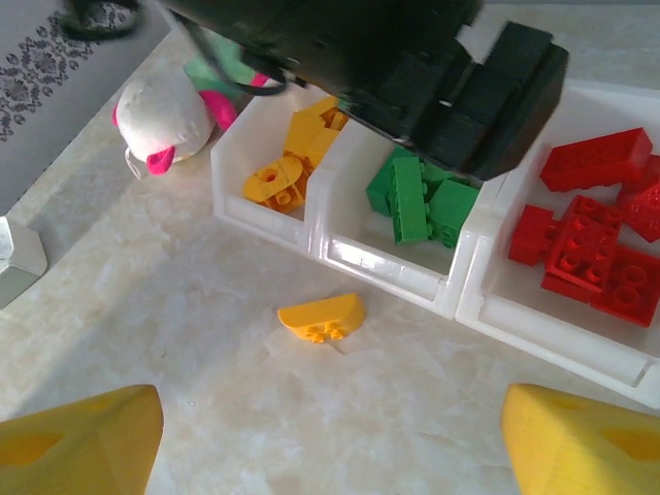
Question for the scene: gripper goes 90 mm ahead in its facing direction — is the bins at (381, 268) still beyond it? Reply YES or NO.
YES

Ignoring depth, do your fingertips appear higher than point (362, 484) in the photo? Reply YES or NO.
YES

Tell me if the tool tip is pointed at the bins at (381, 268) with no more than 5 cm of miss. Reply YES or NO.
NO

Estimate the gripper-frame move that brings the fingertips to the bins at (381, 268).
right 37 mm; down 67 mm; forward 192 mm

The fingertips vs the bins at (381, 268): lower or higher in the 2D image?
lower

